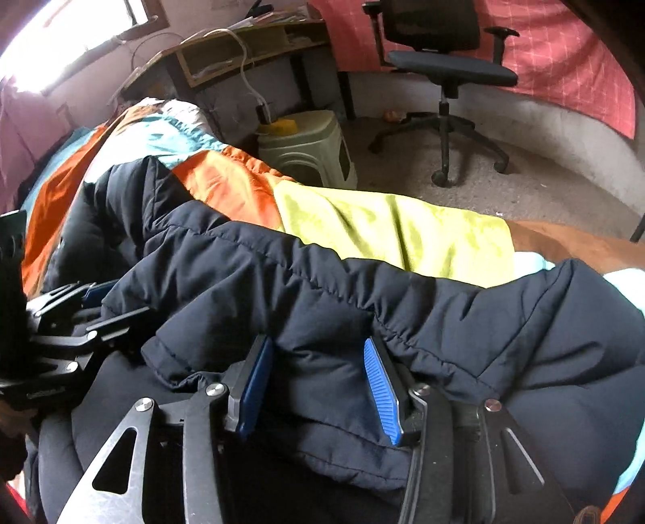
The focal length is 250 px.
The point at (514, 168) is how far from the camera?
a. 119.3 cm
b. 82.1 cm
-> b.
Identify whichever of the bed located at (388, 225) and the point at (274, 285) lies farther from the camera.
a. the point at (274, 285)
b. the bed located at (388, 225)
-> b.
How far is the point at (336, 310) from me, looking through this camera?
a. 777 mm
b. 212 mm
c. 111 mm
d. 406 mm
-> c.
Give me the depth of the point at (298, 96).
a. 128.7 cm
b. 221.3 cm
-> a.
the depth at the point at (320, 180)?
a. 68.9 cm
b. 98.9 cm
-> a.
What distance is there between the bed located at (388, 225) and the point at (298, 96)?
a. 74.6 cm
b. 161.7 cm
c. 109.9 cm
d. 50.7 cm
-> b.
